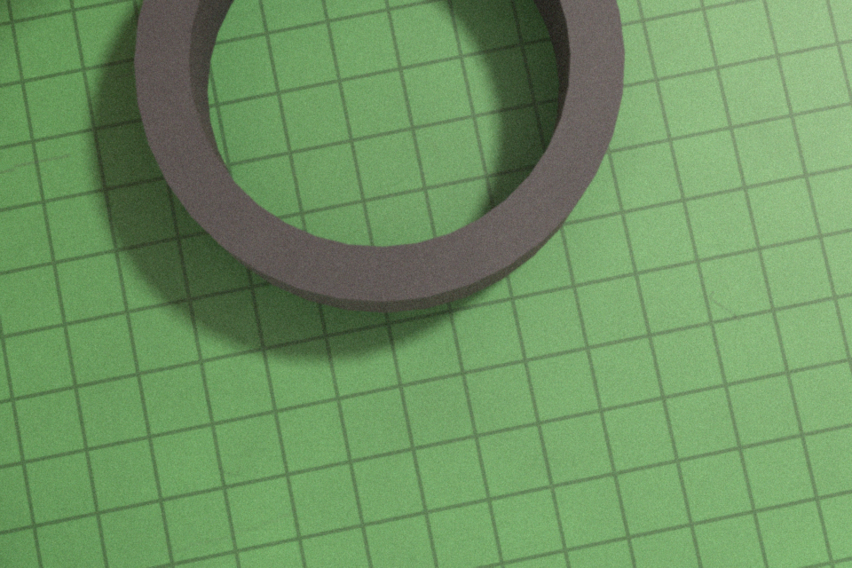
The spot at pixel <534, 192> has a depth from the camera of 27.1 cm.
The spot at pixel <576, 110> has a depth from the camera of 27.3 cm.
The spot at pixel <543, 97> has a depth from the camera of 29.8 cm.
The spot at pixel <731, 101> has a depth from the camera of 29.8 cm.
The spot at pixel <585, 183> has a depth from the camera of 27.1 cm.
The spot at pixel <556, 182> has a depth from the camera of 27.1 cm.
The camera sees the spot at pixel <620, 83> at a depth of 27.4 cm.
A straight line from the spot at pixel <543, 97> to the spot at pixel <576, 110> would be 2.6 cm long.
